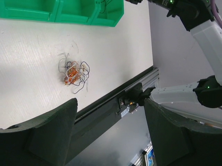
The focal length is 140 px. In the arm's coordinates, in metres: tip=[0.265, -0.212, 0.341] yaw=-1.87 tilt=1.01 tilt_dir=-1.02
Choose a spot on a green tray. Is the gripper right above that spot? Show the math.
Green tray: at (87, 17)
Where the gripper would land: (25, 75)
Error right in the image ~ 0.174 m
Error up in the image ~ 0.172 m
Image right, in the arm's axes = (cos(yaw), sin(yaw)) = (cos(-1.87), sin(-1.87)) = (-0.295, -0.956)
Image up, in the arm's axes = (-sin(yaw), cos(yaw)) = (0.956, -0.295)
Move = error right * image right + error up * image up = 0.174 * (-0.295, -0.956) + 0.172 * (0.956, -0.295) = (0.113, -0.217) m
New position = tip + move = (0.265, -0.212) + (0.113, -0.217) = (0.378, -0.429) m
Distance to move = sqrt(0.113**2 + (-0.217)**2) = 0.245 m
Lined up (within 0.02 m)? 0.245 >= 0.02, so no
